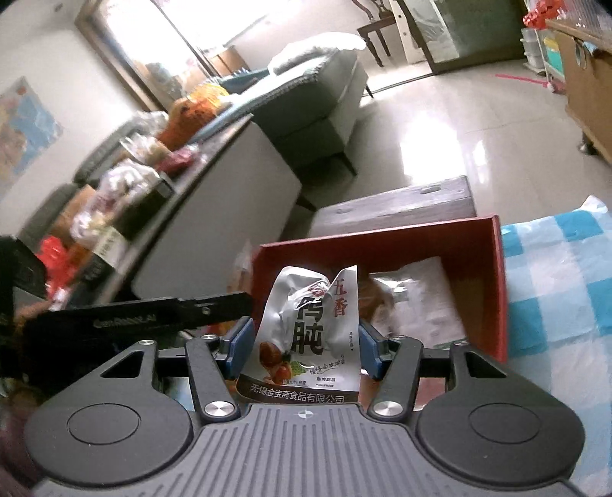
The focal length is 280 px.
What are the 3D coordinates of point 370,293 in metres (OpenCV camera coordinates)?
(0.063, 0.033, 0.275)

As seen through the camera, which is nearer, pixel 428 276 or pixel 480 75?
pixel 428 276

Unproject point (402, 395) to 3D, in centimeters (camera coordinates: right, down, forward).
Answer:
(2.4, 3.3, 6.1)

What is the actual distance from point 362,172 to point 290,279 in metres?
0.949

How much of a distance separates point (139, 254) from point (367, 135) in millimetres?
1095

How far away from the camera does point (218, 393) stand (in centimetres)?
6.2

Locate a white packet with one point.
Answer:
[417,302]

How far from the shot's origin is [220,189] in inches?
24.92

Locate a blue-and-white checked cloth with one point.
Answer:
[555, 291]

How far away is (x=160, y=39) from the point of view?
182.8 cm

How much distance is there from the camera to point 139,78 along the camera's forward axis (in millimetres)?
1793

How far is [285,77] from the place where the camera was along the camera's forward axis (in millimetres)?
862

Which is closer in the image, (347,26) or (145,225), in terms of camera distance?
(145,225)

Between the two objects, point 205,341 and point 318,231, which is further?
point 318,231

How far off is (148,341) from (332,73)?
102.1 centimetres

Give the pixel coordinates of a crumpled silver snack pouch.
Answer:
[306, 333]

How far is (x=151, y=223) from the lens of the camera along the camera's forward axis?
52.5 centimetres

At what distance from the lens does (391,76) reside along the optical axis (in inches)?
65.47

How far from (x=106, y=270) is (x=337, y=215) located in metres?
0.475

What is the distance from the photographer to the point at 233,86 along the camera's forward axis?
1481mm
